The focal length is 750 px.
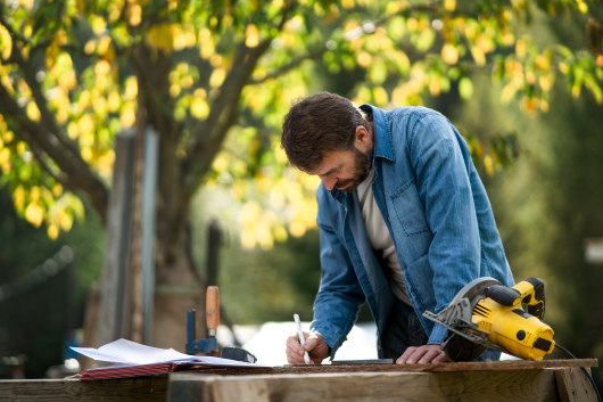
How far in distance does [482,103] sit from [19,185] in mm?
6499

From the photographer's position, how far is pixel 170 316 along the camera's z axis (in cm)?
448

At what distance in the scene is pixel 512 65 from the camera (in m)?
4.80

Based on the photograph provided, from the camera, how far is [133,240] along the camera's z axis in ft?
13.5

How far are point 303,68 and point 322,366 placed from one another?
4.62m

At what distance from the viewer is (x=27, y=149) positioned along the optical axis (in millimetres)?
4463

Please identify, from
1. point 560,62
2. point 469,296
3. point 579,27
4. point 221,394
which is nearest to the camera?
point 221,394

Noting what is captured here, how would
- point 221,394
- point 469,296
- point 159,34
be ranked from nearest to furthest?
point 221,394, point 469,296, point 159,34

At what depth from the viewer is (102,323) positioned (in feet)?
13.8

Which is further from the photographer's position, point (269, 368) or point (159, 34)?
point (159, 34)

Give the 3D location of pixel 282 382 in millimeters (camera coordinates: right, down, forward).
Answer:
(-31, 296, 1229)

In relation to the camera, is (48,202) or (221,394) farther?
(48,202)

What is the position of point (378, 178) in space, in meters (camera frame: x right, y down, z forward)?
(0.21, -0.06, 2.01)

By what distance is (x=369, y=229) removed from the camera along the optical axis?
7.04 feet

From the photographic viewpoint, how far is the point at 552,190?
29.9 ft

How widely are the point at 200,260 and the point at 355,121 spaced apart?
11293 millimetres

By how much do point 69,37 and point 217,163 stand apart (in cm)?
191

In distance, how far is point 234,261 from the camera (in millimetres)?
12876

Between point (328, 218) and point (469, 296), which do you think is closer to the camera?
point (469, 296)

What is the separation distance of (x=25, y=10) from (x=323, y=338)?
273 cm

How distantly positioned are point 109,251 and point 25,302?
670cm

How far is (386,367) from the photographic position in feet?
4.89

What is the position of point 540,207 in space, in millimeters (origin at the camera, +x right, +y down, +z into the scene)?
(2962, 85, 9203)
